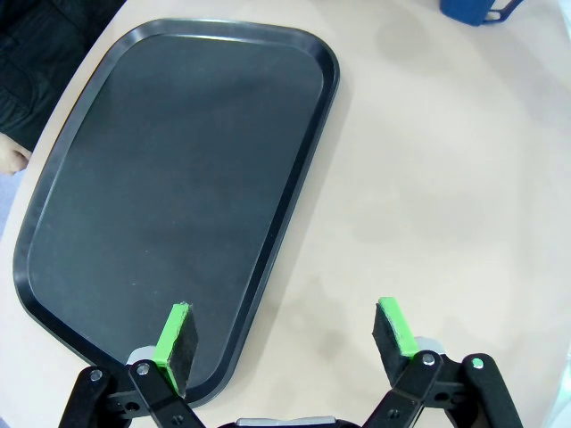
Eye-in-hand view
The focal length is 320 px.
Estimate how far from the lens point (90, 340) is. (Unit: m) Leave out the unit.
0.239
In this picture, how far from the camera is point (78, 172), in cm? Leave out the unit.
27.9
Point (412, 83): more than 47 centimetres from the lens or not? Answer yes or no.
No.
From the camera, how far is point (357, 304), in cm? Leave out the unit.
22.5
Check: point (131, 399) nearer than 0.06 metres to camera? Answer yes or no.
No.
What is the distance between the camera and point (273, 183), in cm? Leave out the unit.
24.9
